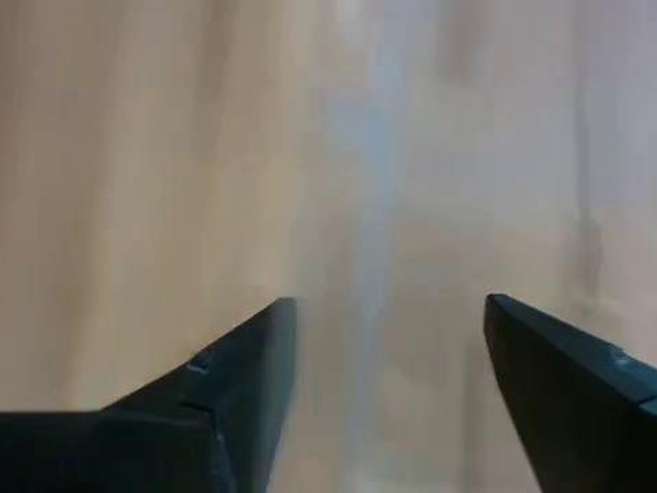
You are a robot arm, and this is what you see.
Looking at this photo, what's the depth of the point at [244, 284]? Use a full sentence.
The point at [244, 284] appears at a camera distance of 0.211 meters.
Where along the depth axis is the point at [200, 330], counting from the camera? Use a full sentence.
Seen from the camera, the point at [200, 330] lies at a depth of 0.209 meters.
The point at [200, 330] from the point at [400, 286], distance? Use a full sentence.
The estimated distance from the point at [400, 286] to the point at [200, 330] is 0.095 meters.
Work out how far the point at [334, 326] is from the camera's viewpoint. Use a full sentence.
The depth at the point at [334, 326] is 0.209 meters.
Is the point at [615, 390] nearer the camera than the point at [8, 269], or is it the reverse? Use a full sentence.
Looking at the point at [615, 390] and the point at [8, 269], the camera sits closer to the point at [615, 390].
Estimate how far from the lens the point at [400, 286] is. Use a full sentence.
The image puts the point at [400, 286] at a depth of 0.210 meters.
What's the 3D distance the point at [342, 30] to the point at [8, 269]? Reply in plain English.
Straight-line distance, the point at [342, 30] to the point at [8, 269]: 0.194 meters.
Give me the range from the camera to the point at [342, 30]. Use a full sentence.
The camera sees the point at [342, 30] at a depth of 0.223 meters.
